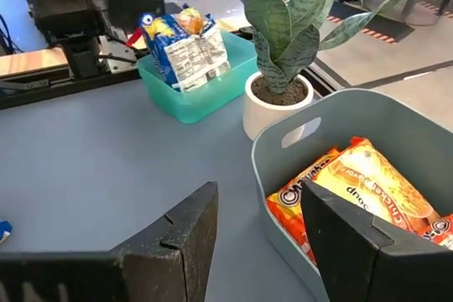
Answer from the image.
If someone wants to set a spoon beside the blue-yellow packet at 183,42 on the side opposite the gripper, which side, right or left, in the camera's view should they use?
Left
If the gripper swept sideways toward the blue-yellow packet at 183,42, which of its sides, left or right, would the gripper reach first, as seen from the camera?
Right
